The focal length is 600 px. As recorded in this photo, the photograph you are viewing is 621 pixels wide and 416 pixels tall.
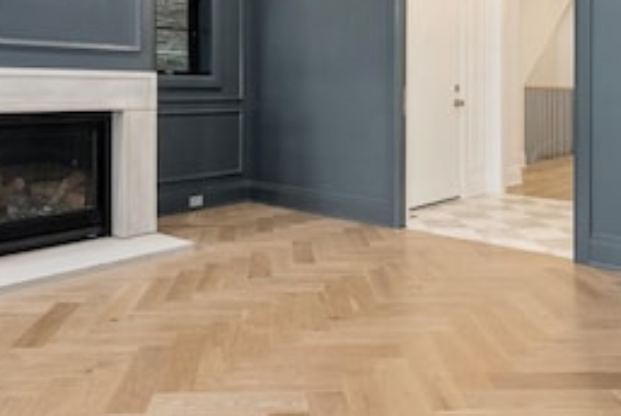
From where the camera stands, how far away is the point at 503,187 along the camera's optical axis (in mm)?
6099

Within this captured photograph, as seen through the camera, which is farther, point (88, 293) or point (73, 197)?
point (73, 197)

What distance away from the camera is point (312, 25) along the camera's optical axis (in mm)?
4801

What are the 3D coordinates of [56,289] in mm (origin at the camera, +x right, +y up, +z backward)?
(-1320, -387, -3177)

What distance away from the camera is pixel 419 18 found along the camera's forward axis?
15.9 ft

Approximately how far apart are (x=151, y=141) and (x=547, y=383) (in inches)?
114

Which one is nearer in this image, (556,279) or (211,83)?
(556,279)

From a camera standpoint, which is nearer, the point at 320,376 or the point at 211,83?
the point at 320,376

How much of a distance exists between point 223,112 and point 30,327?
2.99 m

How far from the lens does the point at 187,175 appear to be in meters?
5.11

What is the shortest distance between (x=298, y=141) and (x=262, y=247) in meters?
1.42

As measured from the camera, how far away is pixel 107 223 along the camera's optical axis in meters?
4.14

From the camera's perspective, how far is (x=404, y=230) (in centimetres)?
448

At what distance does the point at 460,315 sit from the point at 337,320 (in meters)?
0.57

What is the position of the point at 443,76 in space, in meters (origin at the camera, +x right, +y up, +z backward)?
(1.18, 1.21, -5.25)

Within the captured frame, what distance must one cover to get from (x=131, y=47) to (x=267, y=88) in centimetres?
152

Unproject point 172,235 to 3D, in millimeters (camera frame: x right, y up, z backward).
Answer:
(-970, -156, -4234)

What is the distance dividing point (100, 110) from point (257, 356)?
220 centimetres

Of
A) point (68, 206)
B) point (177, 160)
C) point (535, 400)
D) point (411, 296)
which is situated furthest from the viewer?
point (177, 160)

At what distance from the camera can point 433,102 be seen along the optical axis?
17.0ft

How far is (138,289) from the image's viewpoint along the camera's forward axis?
3.17m

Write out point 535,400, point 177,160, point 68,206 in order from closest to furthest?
point 535,400
point 68,206
point 177,160

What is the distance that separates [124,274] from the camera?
3419 millimetres
